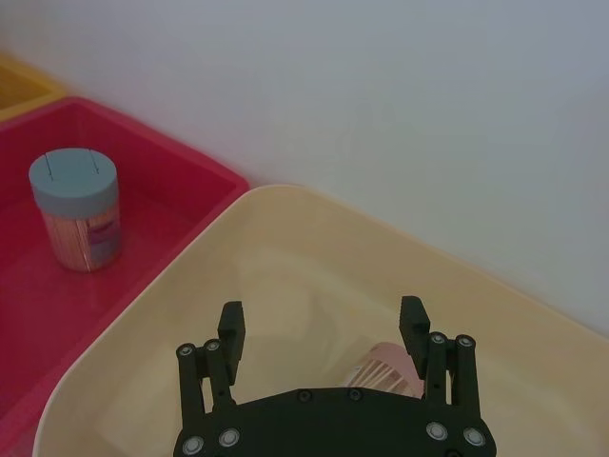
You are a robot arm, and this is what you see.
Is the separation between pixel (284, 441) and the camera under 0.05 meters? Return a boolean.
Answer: False
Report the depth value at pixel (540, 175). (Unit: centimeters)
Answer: 23.3 centimeters.
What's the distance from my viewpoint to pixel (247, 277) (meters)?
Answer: 0.312 meters.
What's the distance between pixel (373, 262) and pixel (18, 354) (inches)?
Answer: 10.0 inches.
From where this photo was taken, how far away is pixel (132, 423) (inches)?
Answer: 8.7 inches.
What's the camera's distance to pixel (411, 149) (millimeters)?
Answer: 256 millimeters.
